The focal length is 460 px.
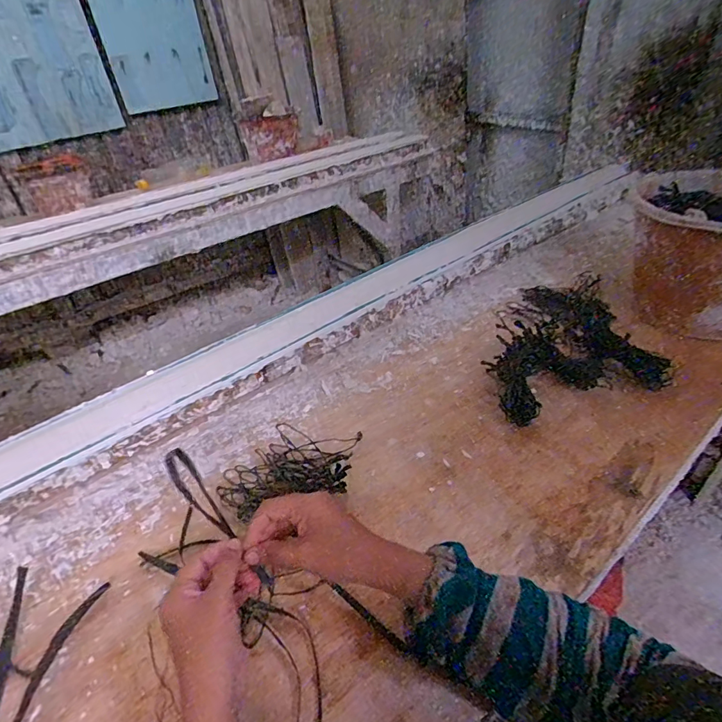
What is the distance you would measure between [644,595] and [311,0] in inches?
101.72

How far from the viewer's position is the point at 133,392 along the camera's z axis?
0.63m

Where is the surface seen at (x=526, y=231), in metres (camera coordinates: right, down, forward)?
(0.351, -0.276, 0.968)

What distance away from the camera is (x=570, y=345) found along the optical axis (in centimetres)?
71.0

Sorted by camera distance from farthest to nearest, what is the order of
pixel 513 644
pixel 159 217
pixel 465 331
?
pixel 159 217 > pixel 465 331 > pixel 513 644

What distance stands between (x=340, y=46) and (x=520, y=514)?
8.020ft

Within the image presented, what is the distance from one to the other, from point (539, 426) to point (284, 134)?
62.85 inches

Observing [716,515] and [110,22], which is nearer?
[716,515]

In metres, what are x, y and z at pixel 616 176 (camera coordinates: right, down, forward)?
(0.667, -0.481, 1.189)

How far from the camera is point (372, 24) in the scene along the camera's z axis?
205.8 cm

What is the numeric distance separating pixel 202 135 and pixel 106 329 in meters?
1.08

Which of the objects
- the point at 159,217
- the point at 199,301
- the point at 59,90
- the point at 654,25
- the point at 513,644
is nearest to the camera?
the point at 513,644

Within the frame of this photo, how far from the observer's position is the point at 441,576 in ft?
1.22

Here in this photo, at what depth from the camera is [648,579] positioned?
123.5 centimetres

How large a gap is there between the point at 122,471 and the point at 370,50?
224.7cm

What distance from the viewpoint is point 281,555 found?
38.8 centimetres

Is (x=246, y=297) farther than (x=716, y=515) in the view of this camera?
Yes

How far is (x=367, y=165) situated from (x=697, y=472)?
1.51 m

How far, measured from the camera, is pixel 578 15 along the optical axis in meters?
1.33

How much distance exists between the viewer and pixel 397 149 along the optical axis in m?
1.81

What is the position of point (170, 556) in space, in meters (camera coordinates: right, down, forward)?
(-0.204, 0.208, 0.487)

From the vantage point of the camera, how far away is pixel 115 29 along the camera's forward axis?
1.85 m

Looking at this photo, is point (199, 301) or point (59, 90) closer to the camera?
point (59, 90)
